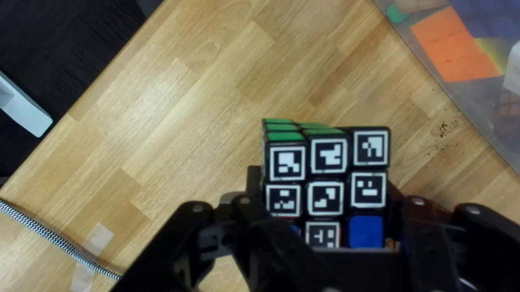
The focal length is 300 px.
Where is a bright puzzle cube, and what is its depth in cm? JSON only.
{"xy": [326, 161], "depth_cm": 13.3}
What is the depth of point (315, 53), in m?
0.250
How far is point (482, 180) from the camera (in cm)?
26.3
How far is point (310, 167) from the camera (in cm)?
13.4
